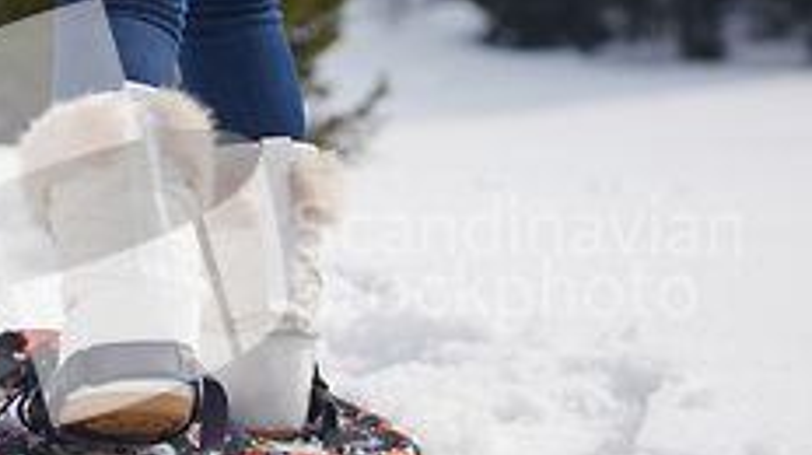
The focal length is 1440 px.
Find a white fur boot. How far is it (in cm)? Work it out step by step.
Location: (124, 253)
Endpoints: (120, 92), (127, 439)
Size in pixels = √((127 - 120)² + (439 - 92)²) = 347 px
True size ≈ 29.4 cm
Distance = focal length · true size / size in pixels = 1440 · 29.4 / 347 = 122.0 cm
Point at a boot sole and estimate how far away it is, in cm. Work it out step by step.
Location: (127, 414)
Endpoints: (61, 414), (190, 414)
Size in pixels = 190 - 61 = 129 px
True size ≈ 11.0 cm
Distance = focal length · true size / size in pixels = 1440 · 11.0 / 129 = 122.8 cm
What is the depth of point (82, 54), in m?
1.313
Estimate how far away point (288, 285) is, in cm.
139.7
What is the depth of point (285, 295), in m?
1.391
